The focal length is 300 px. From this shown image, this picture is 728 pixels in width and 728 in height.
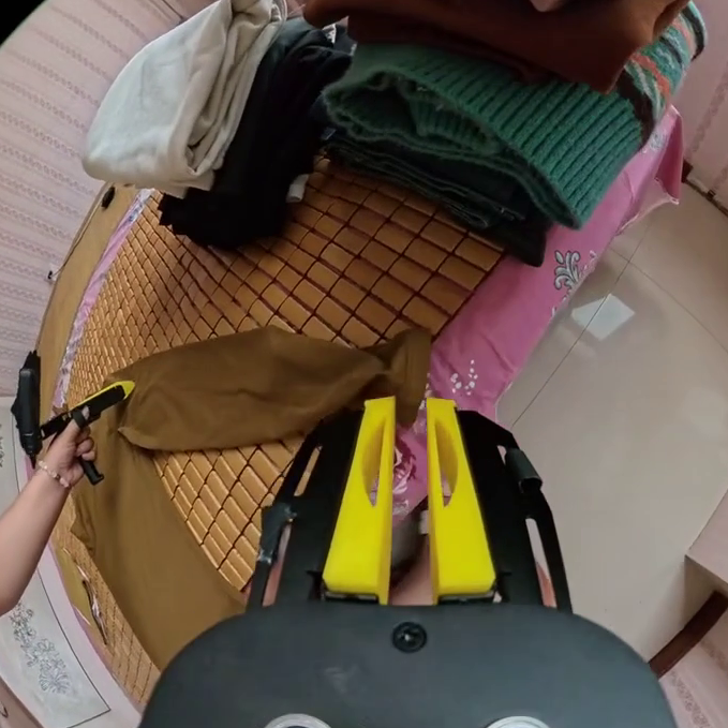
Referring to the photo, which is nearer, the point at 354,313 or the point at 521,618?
the point at 521,618

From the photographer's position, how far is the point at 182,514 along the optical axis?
0.372m

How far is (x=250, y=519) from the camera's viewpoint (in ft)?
1.042

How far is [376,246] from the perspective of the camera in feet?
1.031

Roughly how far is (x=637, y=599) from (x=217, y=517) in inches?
43.40

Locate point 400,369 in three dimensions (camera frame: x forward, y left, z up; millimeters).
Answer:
(262, -32, -4)

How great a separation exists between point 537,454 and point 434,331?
62.6 cm

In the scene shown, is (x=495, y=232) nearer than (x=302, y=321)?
Yes

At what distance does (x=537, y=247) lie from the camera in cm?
22.4

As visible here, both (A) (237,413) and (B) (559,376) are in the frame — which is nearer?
(A) (237,413)

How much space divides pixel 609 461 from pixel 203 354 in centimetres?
93.2

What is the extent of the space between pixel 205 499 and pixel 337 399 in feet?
0.802

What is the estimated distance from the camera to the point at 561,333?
72.4 cm

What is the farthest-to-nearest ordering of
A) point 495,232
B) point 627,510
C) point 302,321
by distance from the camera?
point 627,510 → point 302,321 → point 495,232

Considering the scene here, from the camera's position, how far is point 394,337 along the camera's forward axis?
0.282m

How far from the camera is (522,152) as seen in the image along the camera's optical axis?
15.1 cm

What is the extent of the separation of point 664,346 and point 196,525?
115.4 cm

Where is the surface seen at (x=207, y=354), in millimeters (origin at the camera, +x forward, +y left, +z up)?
(385, 213, 17)

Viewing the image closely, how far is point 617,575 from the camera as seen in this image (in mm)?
504

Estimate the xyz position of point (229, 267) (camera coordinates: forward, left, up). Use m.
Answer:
(0.410, 0.196, 0.141)

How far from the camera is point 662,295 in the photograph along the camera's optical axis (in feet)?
1.982

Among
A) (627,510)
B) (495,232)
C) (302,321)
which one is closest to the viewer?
(495,232)

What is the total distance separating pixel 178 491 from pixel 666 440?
1116 mm
